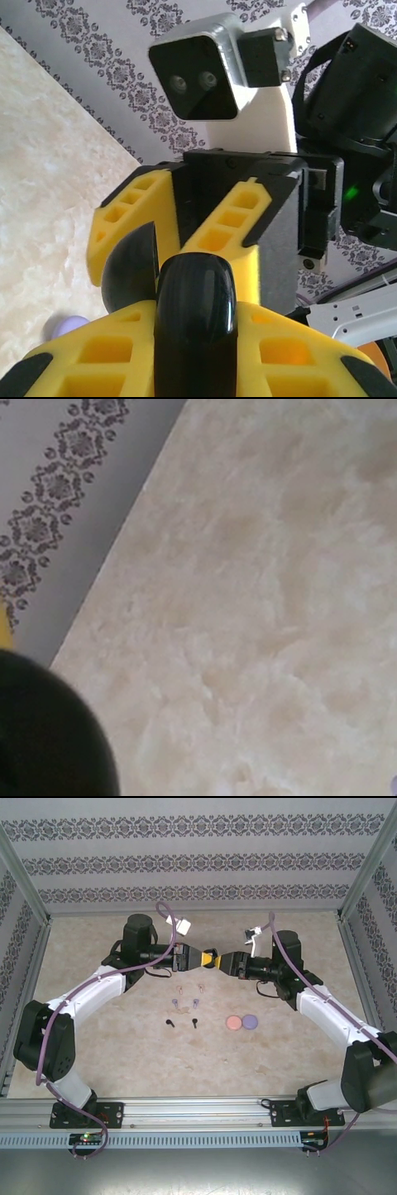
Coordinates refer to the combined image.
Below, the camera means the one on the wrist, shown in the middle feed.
camera-to-point column 301, row 432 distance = 54.6 cm
closer: point column 37, row 569 or point column 346, row 628 = point column 346, row 628
depth of point column 286, row 556 = 48.8 cm
point column 143, row 603 or point column 33, row 593 farther away = point column 33, row 593
depth at point column 95, row 625 = 68.2 cm
point column 37, row 569 ↔ point column 95, row 625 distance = 14.2 cm
